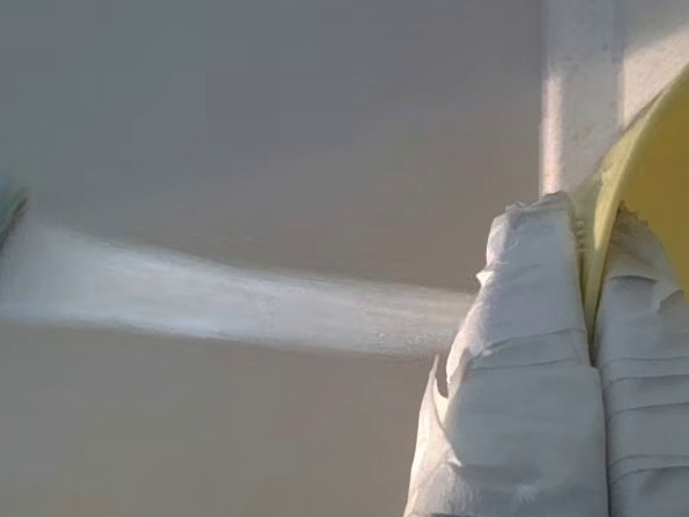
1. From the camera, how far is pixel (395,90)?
The depth is 18.6 in.
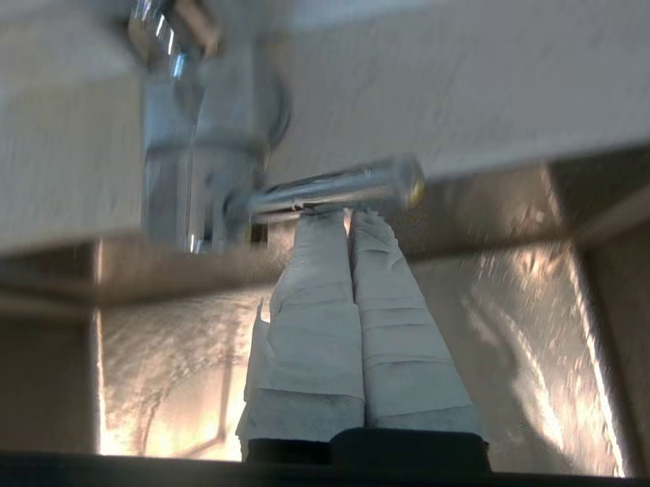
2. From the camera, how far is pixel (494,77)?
The depth is 8.6 in.
